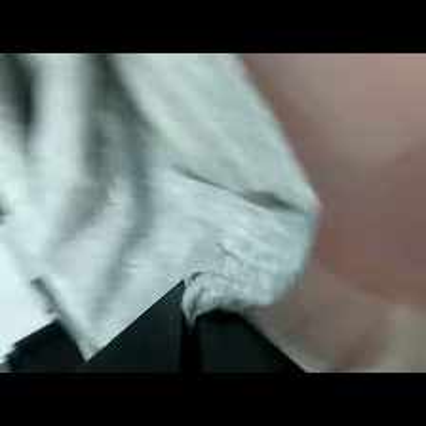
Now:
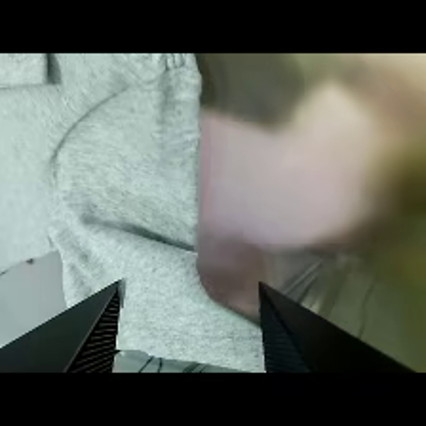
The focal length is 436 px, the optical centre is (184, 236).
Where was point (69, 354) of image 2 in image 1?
on the gripper
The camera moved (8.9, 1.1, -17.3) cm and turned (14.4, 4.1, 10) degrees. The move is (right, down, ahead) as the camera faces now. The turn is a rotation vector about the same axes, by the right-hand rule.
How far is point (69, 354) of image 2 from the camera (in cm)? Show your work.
Match in image 1: it moves with the camera, so can't triangulate
Estimated depth ≈ 7.9 cm
